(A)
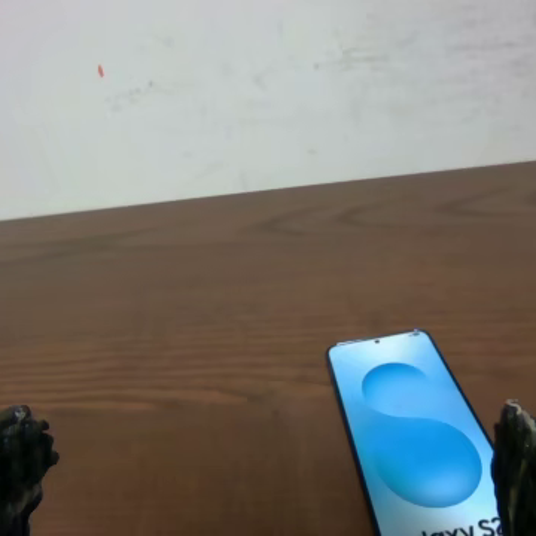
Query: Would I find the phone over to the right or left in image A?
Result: right
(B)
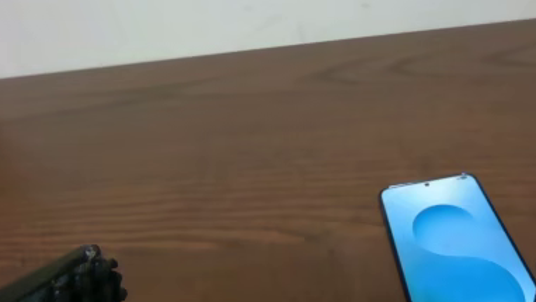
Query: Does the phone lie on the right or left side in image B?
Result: right
